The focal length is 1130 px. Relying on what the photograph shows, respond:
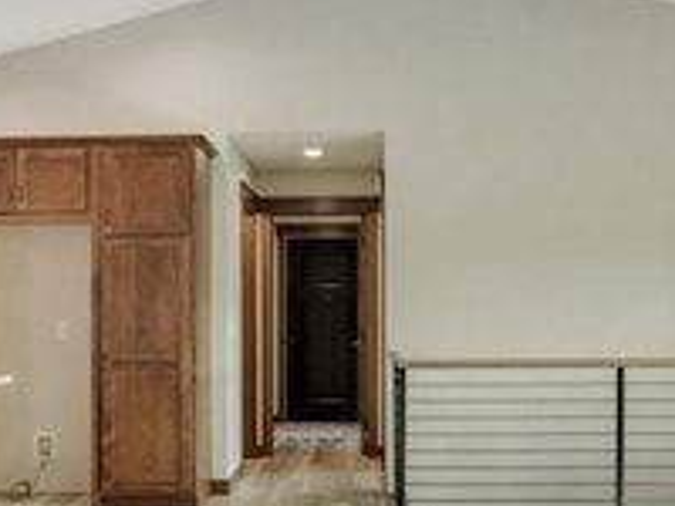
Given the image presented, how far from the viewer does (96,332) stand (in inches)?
269

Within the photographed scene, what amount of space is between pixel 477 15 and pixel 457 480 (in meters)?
3.14

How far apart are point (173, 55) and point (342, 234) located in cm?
511

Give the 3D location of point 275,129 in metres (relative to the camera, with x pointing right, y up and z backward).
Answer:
(-0.43, 0.82, -7.66)

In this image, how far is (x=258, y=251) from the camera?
379 inches

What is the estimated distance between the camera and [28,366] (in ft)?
24.5

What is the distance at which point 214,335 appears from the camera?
7.52 meters

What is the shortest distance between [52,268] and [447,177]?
271 cm

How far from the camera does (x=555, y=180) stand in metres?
7.64

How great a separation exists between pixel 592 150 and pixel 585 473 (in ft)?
7.15

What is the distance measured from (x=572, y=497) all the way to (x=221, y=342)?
2.61m

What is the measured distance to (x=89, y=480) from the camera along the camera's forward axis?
287 inches

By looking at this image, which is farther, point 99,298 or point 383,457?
point 383,457

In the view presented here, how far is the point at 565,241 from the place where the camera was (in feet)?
25.0

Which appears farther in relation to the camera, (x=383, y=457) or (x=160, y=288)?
(x=383, y=457)

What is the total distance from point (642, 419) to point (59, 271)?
406 cm

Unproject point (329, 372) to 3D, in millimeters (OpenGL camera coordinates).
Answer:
(-104, -1371, -12783)

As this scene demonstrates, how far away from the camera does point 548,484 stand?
7.57 meters

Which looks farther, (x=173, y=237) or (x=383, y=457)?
(x=383, y=457)

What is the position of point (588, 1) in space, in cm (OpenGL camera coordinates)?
(166, 166, -771)

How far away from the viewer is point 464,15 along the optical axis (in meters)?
7.70
